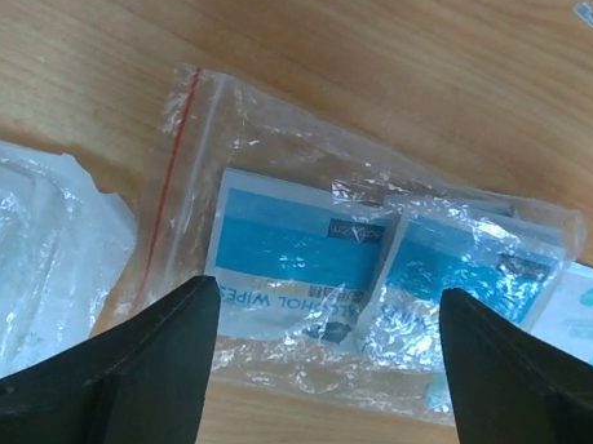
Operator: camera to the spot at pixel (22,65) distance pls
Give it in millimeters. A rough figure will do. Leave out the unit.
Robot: 133
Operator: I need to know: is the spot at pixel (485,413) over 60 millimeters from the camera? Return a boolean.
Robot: true
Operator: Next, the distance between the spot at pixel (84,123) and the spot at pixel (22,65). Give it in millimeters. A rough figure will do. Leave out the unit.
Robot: 18
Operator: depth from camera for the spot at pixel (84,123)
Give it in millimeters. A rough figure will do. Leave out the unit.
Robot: 140
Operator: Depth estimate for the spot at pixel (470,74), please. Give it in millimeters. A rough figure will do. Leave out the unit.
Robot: 150
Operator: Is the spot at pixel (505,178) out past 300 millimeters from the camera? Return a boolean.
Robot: false
